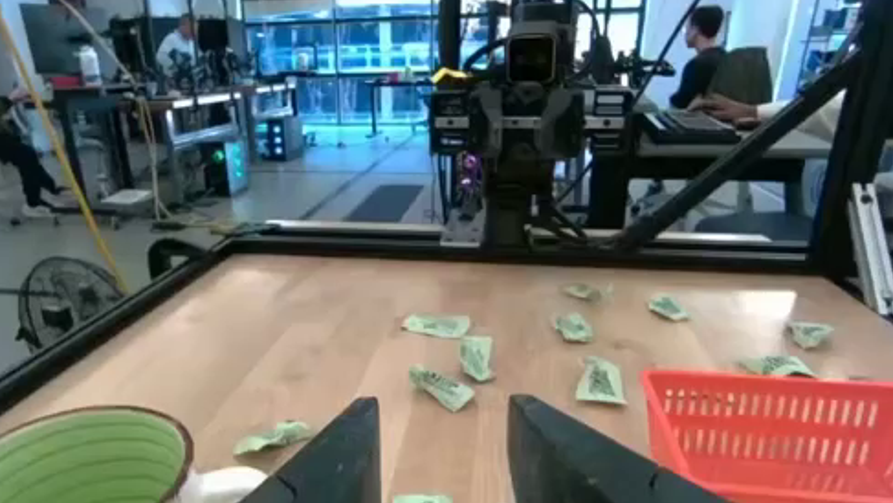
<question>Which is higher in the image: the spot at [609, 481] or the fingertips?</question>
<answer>the fingertips</answer>
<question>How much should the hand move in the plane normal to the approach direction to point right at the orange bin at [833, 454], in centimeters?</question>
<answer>26 to the right and 15 down</answer>
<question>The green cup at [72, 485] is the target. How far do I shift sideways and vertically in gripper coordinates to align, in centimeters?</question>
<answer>14 to the left and 9 down</answer>
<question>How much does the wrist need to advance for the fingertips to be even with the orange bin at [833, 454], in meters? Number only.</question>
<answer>0.21</answer>
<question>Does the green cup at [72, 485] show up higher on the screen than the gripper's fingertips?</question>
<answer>no</answer>
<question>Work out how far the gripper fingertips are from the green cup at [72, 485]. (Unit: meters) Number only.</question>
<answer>0.20</answer>
